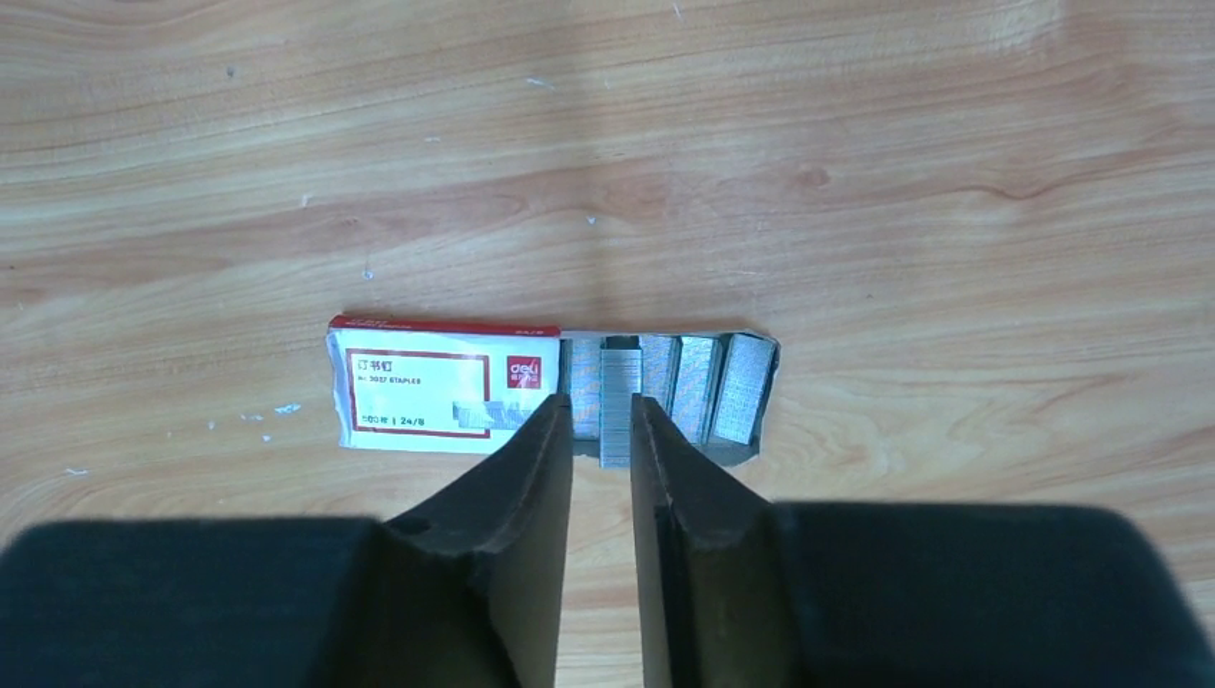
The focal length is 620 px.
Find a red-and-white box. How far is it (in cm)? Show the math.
Pixel: (440, 383)
Edge pixels: (336, 381), (551, 393)
Apparent size = sqrt((551 - 336)**2 + (393 - 381)**2) = 215 px
Real size ~ 6.4 cm
Distance = focal length * real size / apparent size = 620 * 6.4 / 215 = 18.5 cm
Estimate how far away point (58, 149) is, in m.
0.175
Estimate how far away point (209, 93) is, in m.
0.170
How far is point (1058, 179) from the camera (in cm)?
17.3
